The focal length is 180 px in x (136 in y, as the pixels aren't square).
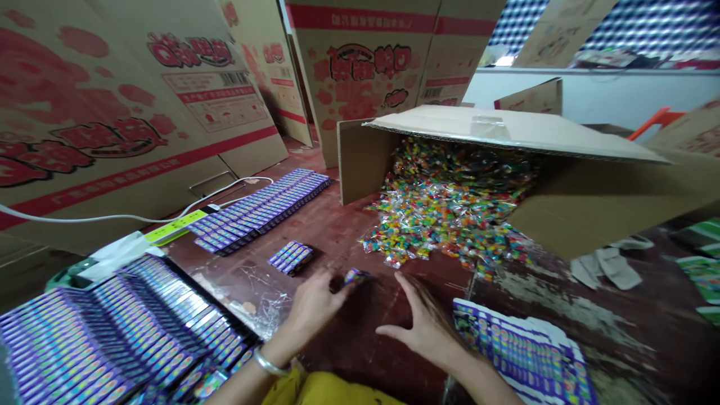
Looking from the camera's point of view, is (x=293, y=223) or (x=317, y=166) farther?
(x=317, y=166)

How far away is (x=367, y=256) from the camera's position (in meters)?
0.469

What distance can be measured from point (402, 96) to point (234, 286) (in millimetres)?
983

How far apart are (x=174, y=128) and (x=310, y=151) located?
0.545m

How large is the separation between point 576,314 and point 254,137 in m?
1.169

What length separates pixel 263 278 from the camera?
16.82 inches

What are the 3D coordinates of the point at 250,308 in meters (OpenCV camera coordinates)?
(-0.240, 0.302, 0.374)

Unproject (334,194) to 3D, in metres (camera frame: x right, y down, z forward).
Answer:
(-0.113, -0.034, 0.677)

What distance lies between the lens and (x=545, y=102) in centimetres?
163.7

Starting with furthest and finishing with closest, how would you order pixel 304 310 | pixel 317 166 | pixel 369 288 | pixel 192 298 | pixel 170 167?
pixel 317 166 → pixel 170 167 → pixel 192 298 → pixel 369 288 → pixel 304 310

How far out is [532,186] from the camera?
463 millimetres

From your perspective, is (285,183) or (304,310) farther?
(285,183)

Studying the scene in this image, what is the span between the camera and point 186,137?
0.547 meters

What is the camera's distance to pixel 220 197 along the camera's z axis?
0.678 metres

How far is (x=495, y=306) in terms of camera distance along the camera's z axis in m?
0.379

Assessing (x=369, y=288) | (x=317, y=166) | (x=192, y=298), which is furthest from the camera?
(x=317, y=166)

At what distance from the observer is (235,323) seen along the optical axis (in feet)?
1.314

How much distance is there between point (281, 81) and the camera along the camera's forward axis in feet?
2.724

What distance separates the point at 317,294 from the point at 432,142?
1.927 ft

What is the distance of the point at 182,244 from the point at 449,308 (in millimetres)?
741

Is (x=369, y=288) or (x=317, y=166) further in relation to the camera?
(x=317, y=166)

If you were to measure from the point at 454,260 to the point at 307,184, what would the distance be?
0.568 meters

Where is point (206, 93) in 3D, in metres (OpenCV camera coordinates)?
(-0.484, -0.441, 0.543)
